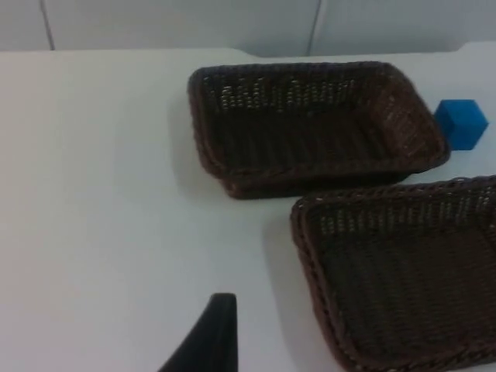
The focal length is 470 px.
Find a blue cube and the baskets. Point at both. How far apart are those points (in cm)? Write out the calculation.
Blue cube: pixel (463, 122), depth ≈ 62.1 cm
Baskets: pixel (302, 132), depth ≈ 62.4 cm
Offset across the image ≈ 20.7 cm
Depth offset = 62.4 - 62.1 = 0.3 cm
Straight-line distance = sqrt(offset across the image^2 + depth offset^2) = sqrt(20.7^2 + 0.3^2) = 20.7 cm
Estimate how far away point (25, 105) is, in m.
0.624
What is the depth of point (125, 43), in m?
0.720
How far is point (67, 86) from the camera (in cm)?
65.7
